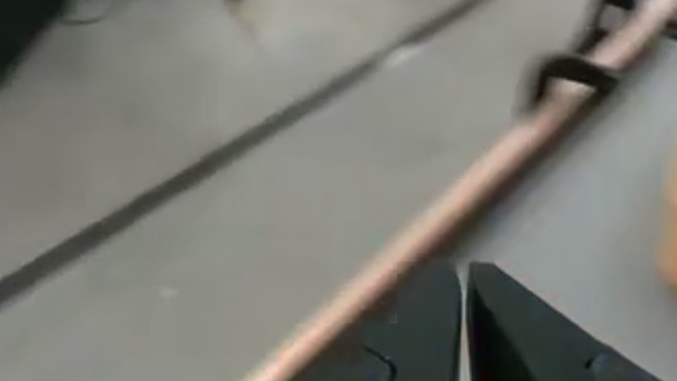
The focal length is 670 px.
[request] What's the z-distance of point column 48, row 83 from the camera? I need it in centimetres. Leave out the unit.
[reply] 216.7
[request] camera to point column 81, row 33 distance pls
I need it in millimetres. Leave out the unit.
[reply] 2387
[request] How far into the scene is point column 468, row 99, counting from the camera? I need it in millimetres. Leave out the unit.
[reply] 1982
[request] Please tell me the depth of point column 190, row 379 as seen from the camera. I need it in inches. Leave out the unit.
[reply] 53.5
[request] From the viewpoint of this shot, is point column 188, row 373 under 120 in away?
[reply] Yes
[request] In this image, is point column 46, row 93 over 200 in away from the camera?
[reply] No
